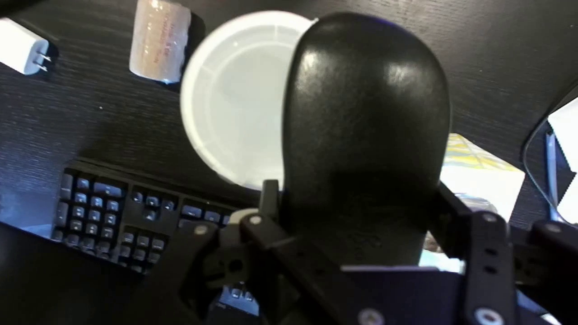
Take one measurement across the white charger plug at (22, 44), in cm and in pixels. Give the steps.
Actual span ≈ 4.4 cm
Endpoints: (11, 67), (30, 31)
Span in the image = √((30 − 11)² + (67 − 31)²) = 41 px
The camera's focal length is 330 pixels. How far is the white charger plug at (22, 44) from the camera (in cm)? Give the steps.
Distance from the camera = focal length × actual span / span in the image = 330 × 4.4 / 41 = 35.4 cm
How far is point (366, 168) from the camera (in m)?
0.134
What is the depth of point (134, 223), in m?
0.423
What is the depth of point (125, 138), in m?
0.414
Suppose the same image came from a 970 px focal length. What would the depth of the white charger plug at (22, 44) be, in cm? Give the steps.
Distance from the camera = focal length × actual span / span in the image = 970 × 4.4 / 41 = 104.1 cm
